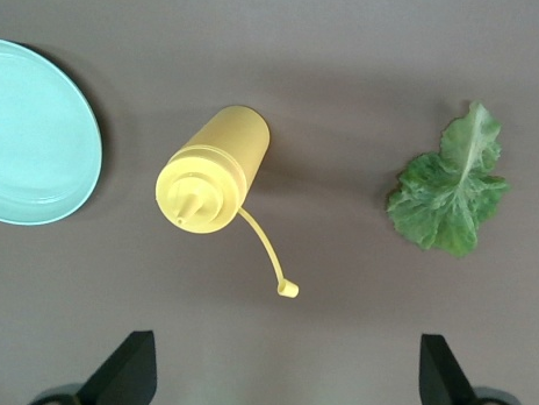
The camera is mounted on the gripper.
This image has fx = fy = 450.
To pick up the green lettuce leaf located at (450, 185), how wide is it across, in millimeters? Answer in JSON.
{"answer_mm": 104}

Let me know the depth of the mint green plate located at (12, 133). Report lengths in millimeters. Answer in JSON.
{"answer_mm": 476}

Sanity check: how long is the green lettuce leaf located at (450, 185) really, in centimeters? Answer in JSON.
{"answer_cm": 16.1}

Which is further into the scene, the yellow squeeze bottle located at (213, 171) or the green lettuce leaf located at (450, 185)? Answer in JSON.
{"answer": "green lettuce leaf"}

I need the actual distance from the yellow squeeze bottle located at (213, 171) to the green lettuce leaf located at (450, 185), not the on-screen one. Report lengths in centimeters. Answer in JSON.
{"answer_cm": 26.3}

